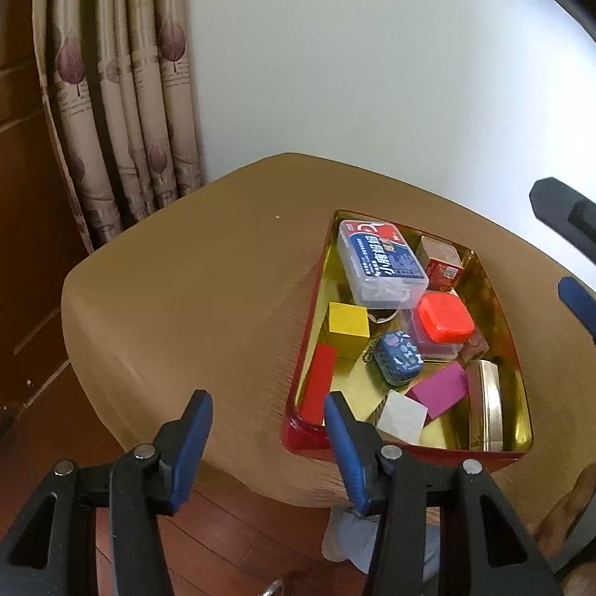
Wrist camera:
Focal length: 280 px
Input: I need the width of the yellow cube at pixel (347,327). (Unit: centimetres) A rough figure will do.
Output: About 3 cm, judging by the image.
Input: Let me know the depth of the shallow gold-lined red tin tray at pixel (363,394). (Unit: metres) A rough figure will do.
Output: Looks like 0.20 m.
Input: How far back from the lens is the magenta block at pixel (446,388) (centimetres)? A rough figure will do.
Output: About 18 cm from the camera.
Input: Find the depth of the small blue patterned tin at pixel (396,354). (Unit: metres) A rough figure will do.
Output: 0.19 m or so.
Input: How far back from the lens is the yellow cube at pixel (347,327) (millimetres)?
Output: It's about 202 mm away.
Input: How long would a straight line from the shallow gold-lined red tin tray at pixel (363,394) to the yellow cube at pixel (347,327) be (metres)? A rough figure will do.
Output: It comes to 0.05 m.
